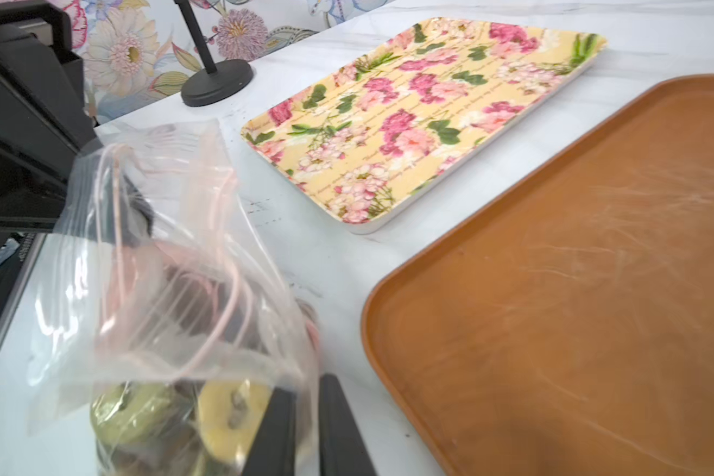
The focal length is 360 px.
the yellow floral tray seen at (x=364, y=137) L/R of the gripper ... Right
range to the yellow floral tray ... 13.0 inches
